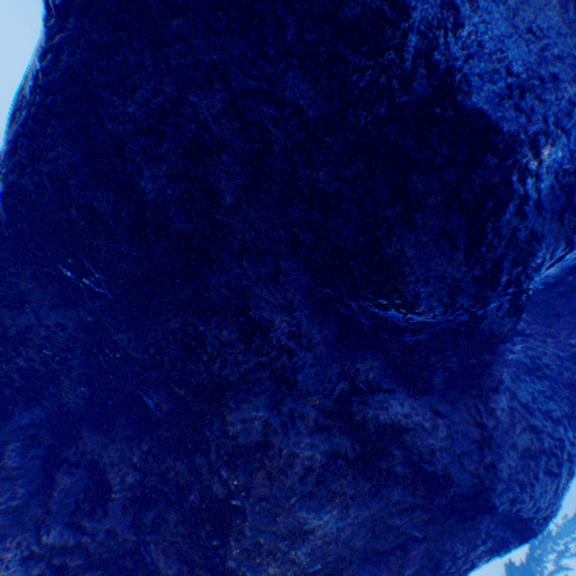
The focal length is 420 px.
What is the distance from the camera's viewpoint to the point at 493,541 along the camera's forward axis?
3.69m

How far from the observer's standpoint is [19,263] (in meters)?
3.92

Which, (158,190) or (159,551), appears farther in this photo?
(159,551)

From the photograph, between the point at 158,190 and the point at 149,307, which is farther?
the point at 149,307

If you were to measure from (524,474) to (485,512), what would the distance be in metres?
0.47

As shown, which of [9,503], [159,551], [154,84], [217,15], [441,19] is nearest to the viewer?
[441,19]

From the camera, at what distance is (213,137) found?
305 centimetres

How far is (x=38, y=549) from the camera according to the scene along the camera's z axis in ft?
11.9

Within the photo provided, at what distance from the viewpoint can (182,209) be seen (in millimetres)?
3224

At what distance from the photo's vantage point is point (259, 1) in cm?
278

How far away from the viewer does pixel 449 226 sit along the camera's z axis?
2759 millimetres

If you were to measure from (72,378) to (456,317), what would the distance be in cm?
346

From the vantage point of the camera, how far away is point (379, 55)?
263cm

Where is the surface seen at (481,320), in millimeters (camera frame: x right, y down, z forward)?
(1511, 252, 3093)

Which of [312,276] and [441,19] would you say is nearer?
[441,19]

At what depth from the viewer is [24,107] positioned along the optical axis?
141 inches

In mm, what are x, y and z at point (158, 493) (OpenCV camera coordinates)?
(-1100, 1786, 3646)

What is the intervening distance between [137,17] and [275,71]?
959 millimetres

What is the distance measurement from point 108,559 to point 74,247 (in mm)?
2642

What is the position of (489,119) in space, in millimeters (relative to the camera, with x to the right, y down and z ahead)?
(1304, -1076, 2668)

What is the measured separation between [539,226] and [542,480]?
2278 millimetres

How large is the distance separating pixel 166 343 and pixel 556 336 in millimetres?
3702

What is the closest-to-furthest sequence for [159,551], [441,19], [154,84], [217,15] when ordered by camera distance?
[441,19] < [217,15] < [154,84] < [159,551]
